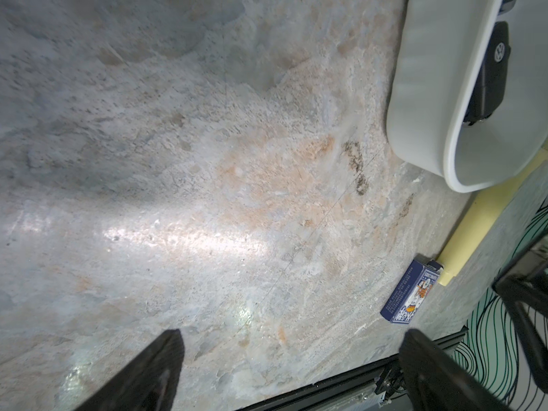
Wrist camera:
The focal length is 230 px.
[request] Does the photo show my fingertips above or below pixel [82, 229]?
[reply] below
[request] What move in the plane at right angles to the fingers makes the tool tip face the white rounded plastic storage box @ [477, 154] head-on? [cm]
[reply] 18.3 centimetres right, 3.1 centimetres up
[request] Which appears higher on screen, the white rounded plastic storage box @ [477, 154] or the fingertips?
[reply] the white rounded plastic storage box @ [477, 154]
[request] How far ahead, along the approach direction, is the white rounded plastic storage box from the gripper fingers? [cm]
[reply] 16.0 centimetres
